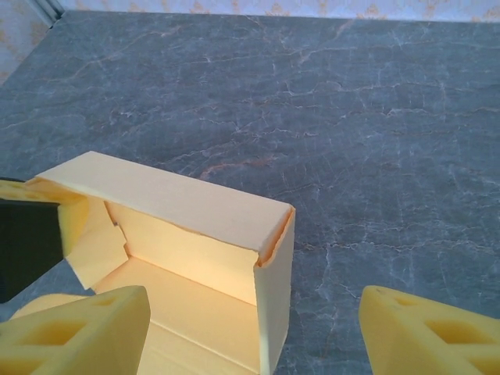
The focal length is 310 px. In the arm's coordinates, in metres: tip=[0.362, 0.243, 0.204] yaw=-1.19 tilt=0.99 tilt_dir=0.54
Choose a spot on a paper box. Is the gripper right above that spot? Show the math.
Paper box: at (207, 246)
Spot straight below the gripper: (305, 335)
Error right in the picture: about -0.052 m
Error up in the picture: about 0.049 m
Picture right, in the arm's axes = (cos(yaw), sin(yaw)) = (cos(-1.19), sin(-1.19)) = (0.372, -0.928)
Picture up, in the arm's axes = (-sin(yaw), cos(yaw)) = (0.928, 0.372)
Move = error right * picture right + error up * picture up = -0.052 * (0.372, -0.928) + 0.049 * (0.928, 0.372) = (0.026, 0.066) m
Goal = tip + move = (0.362, 0.243) + (0.026, 0.066) = (0.388, 0.309) m
Distance to move = sqrt(0.026^2 + 0.066^2) = 0.071 m
Lined up (within 0.02 m)? 0.071 >= 0.02, so no
